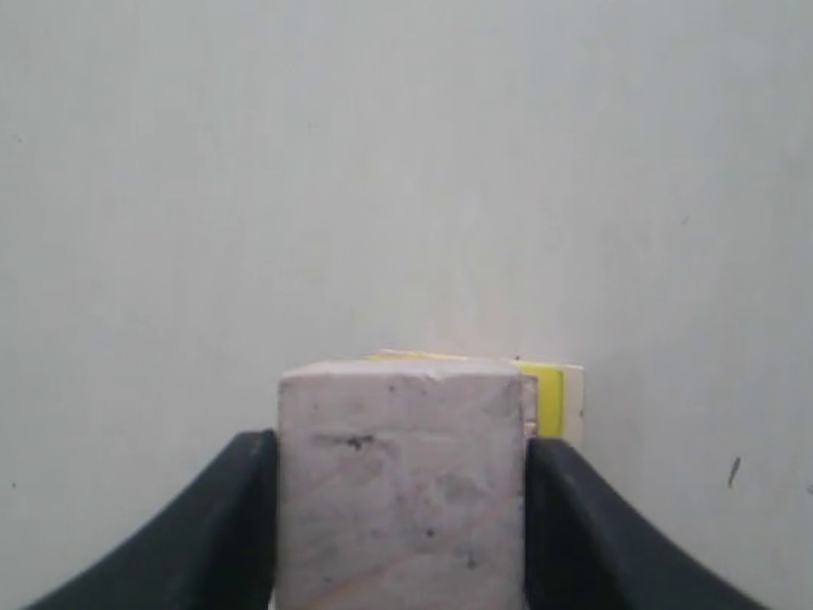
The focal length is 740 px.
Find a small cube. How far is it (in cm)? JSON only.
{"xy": [401, 451], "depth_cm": 10.8}
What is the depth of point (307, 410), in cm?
11.9
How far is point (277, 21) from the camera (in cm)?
40.3
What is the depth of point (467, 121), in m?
0.376
